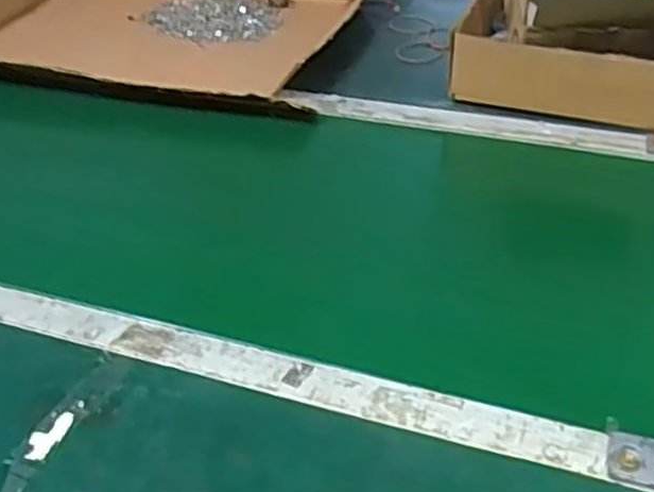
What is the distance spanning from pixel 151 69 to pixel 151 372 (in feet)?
1.87

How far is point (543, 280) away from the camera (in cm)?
102.9

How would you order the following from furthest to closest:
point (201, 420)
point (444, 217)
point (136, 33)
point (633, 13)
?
point (136, 33) > point (444, 217) > point (633, 13) > point (201, 420)

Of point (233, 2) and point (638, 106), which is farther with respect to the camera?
point (233, 2)

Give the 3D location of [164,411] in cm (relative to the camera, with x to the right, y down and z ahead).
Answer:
(-11.0, 11.1, 54.4)

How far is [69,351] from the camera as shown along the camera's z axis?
59.3cm

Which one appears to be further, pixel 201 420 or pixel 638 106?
pixel 638 106

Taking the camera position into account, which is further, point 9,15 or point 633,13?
point 9,15

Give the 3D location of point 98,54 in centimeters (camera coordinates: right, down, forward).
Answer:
(-30.9, -25.8, 108.0)

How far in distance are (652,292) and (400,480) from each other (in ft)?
2.04

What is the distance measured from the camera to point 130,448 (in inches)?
20.48

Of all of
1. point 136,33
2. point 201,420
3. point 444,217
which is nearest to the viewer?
point 201,420

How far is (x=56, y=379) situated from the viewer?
562 millimetres

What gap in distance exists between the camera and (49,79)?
1004 millimetres

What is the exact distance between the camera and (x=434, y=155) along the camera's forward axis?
39.06 inches

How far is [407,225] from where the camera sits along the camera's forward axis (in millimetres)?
1018

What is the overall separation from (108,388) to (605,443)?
1.092ft

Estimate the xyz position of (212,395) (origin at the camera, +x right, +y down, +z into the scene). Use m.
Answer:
(-0.078, 0.103, 0.555)

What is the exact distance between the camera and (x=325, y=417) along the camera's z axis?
54.2 centimetres

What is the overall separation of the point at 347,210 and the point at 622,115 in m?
0.34

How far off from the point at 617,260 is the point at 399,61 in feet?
1.22

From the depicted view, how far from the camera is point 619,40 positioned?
0.84 m

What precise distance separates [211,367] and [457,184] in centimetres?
51.6
